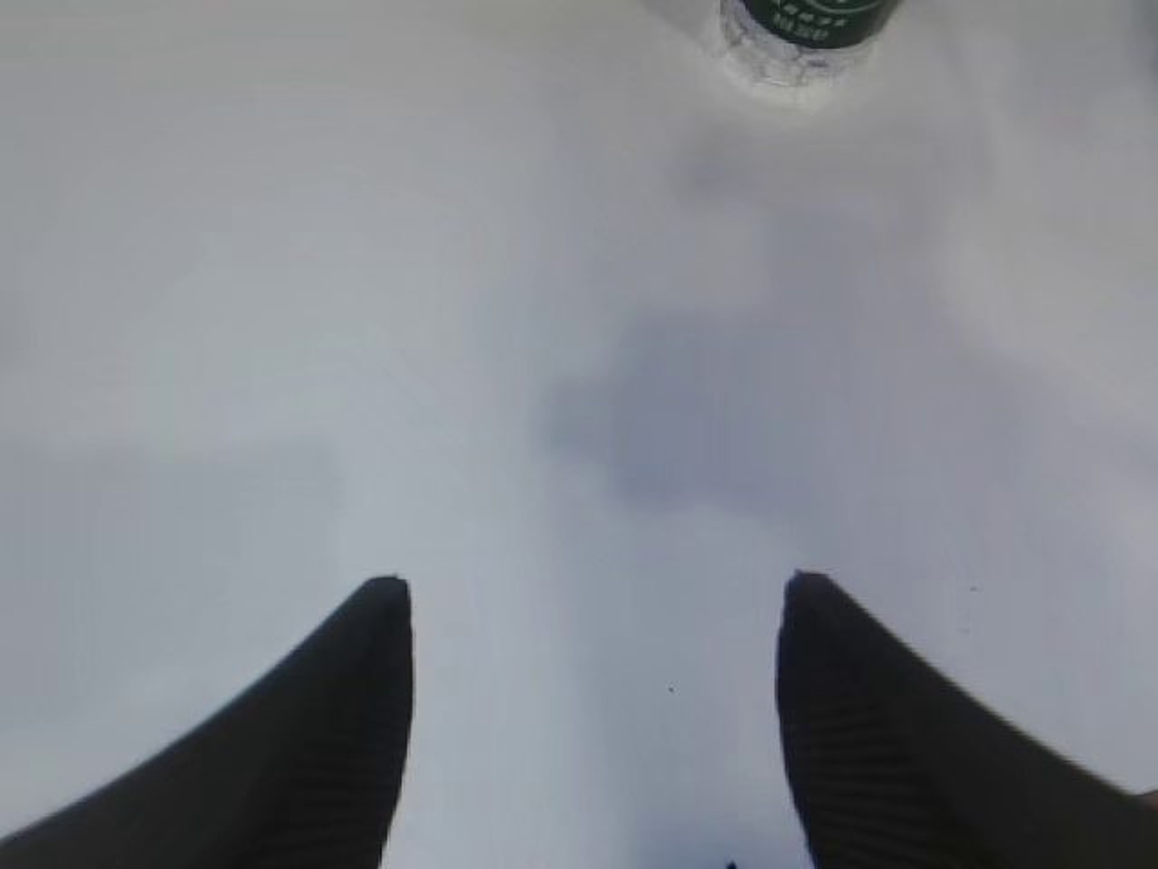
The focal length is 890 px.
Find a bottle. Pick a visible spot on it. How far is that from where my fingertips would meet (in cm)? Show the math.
Where the fingertips would meet: at (596, 639), depth ≈ 12.0 cm
Bottle: at (789, 44), depth ≈ 30.3 cm
Ahead = object depth - fingertip depth = 30.3 - 12.0 = 18.3 cm
Right of the fingertips ≈ 6.9 cm
Down from the fingertips ≈ -15.4 cm
Straight-line distance = sqrt(ahead^2 + right^2 + down^2) = sqrt(18.3^2 + 6.9^2 + (-15.4)^2) = 24.9 cm
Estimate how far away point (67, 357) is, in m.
0.286
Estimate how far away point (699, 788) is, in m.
0.275
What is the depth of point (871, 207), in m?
0.322
